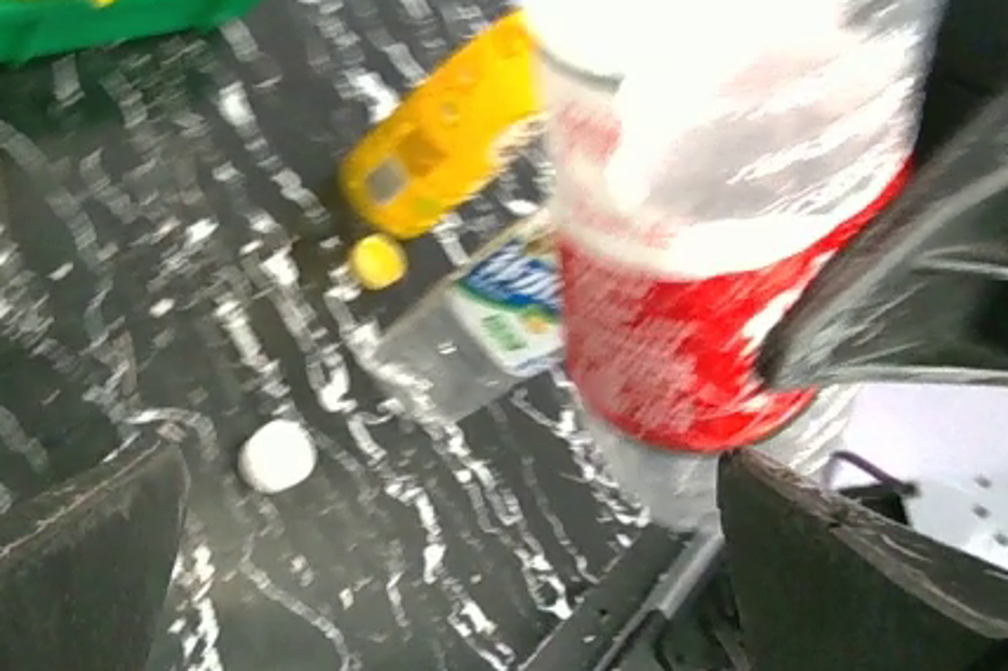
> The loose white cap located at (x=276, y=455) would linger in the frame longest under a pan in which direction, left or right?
Left
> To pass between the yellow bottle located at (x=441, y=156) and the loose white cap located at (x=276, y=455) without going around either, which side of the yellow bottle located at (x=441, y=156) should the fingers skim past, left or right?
Left
